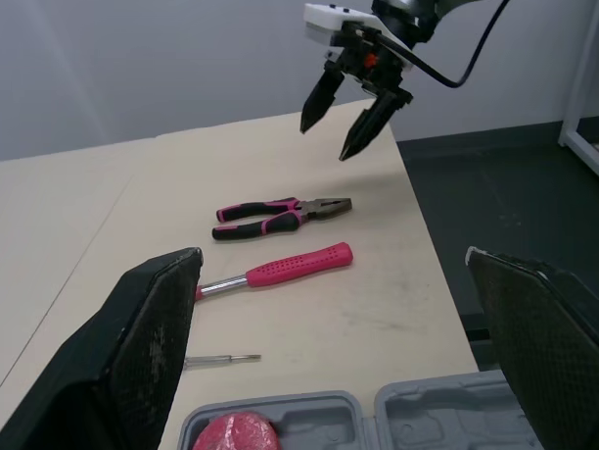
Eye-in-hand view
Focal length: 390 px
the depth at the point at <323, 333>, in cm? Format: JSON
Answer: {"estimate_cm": 31.5}
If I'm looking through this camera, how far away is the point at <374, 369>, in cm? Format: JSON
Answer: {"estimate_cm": 28.4}
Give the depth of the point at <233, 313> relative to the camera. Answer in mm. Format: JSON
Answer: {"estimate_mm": 348}
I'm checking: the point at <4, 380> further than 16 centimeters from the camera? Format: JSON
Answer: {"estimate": true}
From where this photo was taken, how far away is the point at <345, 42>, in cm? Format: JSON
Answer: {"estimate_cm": 32.9}
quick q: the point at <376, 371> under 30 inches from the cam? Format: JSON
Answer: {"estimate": true}
